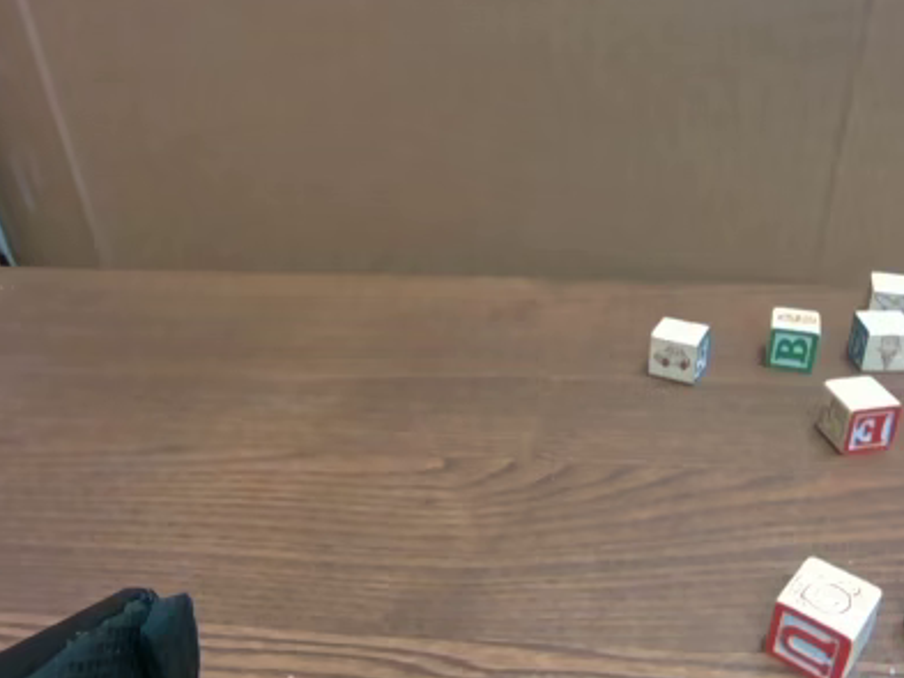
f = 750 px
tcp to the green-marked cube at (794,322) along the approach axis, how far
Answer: roughly 37.3 centimeters
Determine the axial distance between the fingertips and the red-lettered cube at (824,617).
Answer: roughly 13.4 centimeters
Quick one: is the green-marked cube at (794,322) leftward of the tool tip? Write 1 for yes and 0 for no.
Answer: 0
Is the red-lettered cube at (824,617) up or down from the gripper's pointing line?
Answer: down
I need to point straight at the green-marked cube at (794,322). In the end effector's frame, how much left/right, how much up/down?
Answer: 16.4 centimeters to the right and 11.1 centimeters down
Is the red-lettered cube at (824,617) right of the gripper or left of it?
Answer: right
